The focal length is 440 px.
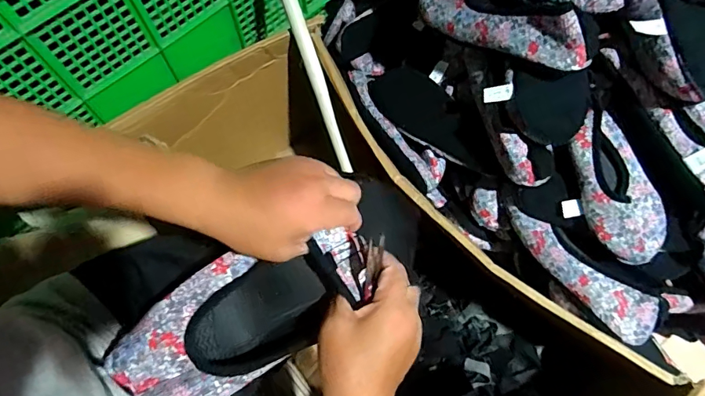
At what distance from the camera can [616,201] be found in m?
0.564

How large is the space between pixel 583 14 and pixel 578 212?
0.809 feet

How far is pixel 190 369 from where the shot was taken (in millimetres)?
363

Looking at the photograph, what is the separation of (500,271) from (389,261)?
0.281 meters

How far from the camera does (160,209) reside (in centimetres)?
31.3

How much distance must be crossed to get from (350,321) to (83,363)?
0.187 metres

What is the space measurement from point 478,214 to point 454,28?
26.7 centimetres

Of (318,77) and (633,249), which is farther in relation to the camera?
(318,77)

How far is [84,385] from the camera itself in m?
0.285

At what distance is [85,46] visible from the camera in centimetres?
59.9

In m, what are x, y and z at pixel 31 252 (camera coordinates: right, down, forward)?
(-0.394, 0.066, 0.524)

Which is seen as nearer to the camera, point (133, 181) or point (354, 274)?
point (133, 181)

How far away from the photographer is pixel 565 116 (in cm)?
56.9

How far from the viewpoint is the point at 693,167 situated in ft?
1.789

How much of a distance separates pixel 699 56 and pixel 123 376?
64.4cm

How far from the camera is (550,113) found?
0.572 meters

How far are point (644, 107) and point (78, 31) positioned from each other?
73.7 cm

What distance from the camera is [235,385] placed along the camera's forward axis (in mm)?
360

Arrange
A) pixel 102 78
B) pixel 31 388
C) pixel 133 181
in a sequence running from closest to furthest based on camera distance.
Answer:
pixel 31 388
pixel 133 181
pixel 102 78

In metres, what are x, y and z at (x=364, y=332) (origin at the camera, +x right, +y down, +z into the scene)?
(0.008, 0.099, 0.325)

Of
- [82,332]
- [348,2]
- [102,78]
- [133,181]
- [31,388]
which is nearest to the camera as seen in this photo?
[31,388]

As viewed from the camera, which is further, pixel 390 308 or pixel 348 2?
pixel 348 2

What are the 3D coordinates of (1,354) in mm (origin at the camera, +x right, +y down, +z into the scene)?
(-205, 91, 250)
